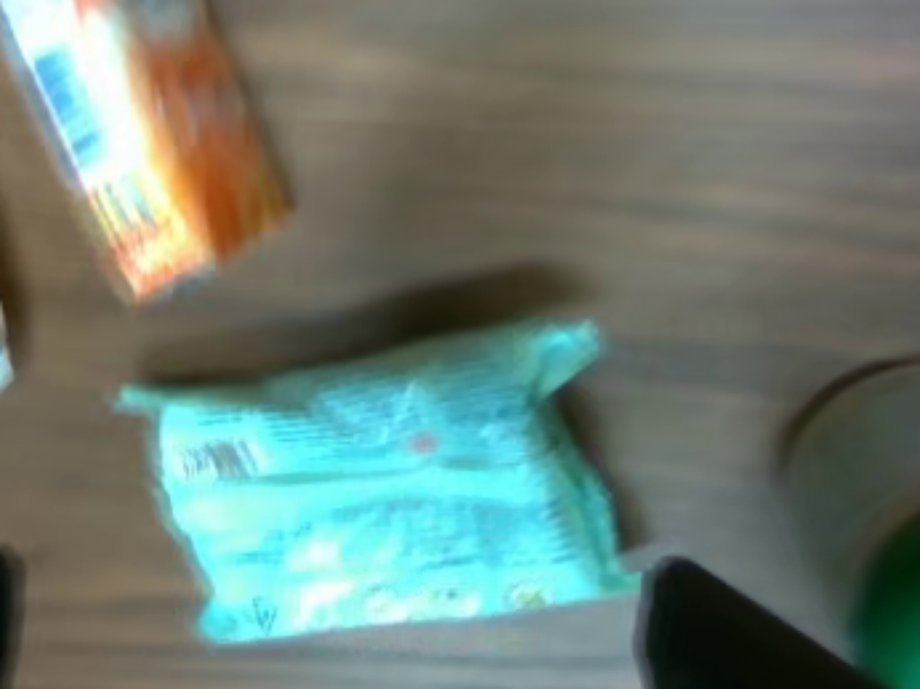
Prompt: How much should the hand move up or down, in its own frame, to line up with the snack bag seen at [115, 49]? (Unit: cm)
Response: up 4.3

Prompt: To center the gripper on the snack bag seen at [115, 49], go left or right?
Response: left

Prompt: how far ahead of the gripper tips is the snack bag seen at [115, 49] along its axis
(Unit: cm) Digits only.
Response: 10.0

